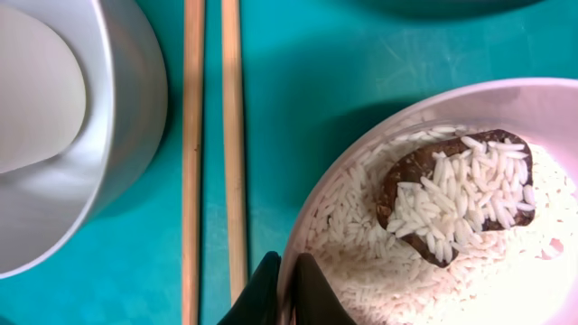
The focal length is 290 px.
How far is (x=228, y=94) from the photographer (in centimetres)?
11.1

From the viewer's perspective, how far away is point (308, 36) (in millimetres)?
106

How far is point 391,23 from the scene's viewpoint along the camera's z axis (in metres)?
0.101

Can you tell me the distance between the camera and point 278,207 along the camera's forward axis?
4.68 inches

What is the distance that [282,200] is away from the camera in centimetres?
11.8

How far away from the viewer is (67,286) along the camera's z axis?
0.141m

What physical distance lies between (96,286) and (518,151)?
181mm

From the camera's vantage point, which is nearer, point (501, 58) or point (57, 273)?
point (501, 58)

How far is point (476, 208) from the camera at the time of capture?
0.089m

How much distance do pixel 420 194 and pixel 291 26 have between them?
7.3cm

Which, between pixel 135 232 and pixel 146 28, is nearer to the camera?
pixel 146 28

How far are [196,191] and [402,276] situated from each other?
83 mm

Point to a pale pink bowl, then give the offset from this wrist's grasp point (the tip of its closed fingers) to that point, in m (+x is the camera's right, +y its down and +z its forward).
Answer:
[362, 262], offset (0.026, 0.000, 0.005)

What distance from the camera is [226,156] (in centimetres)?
11.5

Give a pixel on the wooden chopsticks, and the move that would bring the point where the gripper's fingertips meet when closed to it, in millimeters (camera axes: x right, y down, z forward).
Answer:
(233, 135), offset (-20, -45, 18)

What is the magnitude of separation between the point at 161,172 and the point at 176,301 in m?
0.060

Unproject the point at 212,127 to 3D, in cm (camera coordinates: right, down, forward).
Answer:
(-2.9, -1.3, 11.7)

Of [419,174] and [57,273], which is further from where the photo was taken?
[57,273]

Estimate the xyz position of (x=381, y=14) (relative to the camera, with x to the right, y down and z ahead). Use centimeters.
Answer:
(3.3, -5.1, 10.1)
